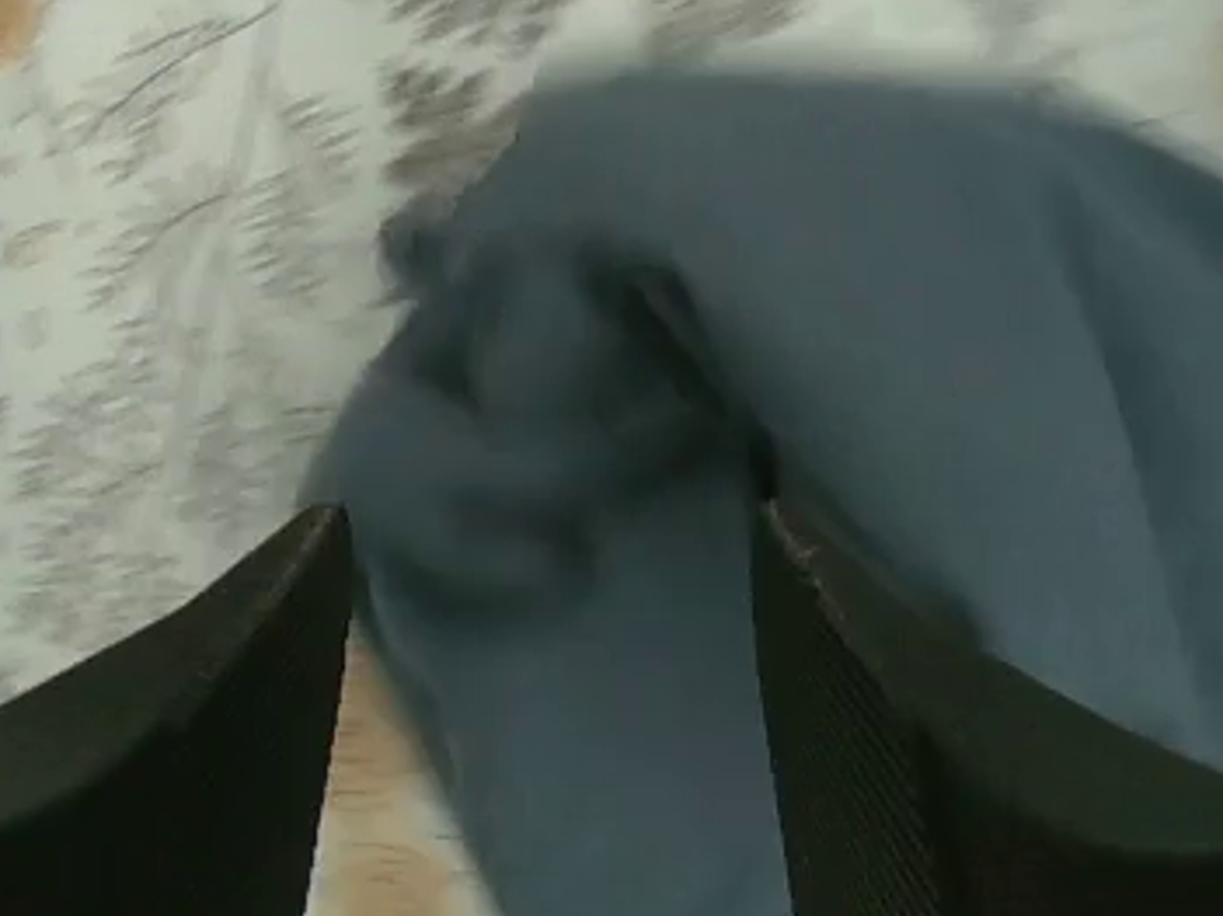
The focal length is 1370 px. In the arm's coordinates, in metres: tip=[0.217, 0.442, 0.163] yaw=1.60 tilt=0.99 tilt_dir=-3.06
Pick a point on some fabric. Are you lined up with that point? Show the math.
Fabric: pixel (1099, 409)
Where the gripper would land if lowered straight down: (607, 524)
Gap right in the image ~ 0.091 m
Gap up in the image ~ 0.020 m
Image right, in the arm's axes = (cos(yaw), sin(yaw)) = (cos(1.60), sin(1.60)) = (-0.029, 1.000)
Image up, in the arm's axes = (-sin(yaw), cos(yaw)) = (-1.000, -0.029)
Move = gap right * image right + gap up * image up = 0.091 * (-0.029, 1.000) + 0.020 * (-1.000, -0.029) = (-0.023, 0.090) m
New position = tip + move = (0.217, 0.442) + (-0.023, 0.090) = (0.194, 0.532) m
Length of the move = sqrt((-0.023)**2 + 0.090**2) = 0.093 m
Lined up (within 0.02 m)? 0.093 >= 0.02, so no
